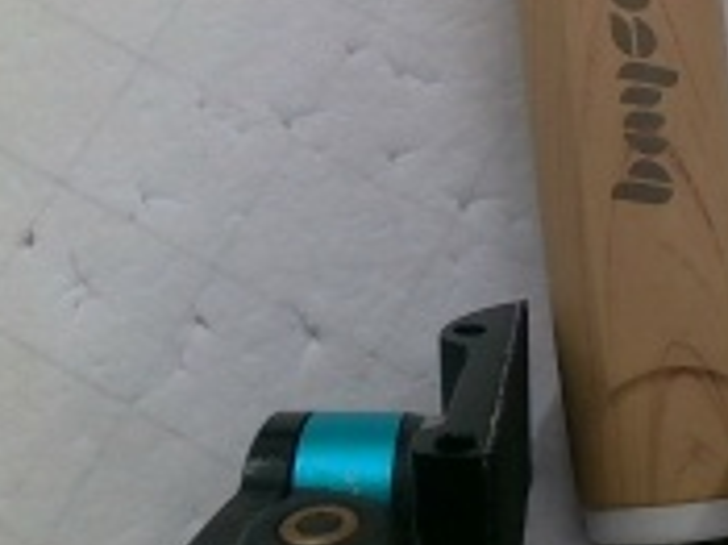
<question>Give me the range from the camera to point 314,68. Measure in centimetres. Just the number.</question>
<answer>12.5</answer>
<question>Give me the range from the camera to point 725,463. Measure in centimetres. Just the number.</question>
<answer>7.7</answer>
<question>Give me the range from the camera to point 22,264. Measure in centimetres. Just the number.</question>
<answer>12.6</answer>
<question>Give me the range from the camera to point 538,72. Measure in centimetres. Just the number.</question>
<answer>9.2</answer>
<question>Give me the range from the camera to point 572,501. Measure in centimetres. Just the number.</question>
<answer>10.4</answer>
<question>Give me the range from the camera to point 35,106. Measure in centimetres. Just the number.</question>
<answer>13.2</answer>
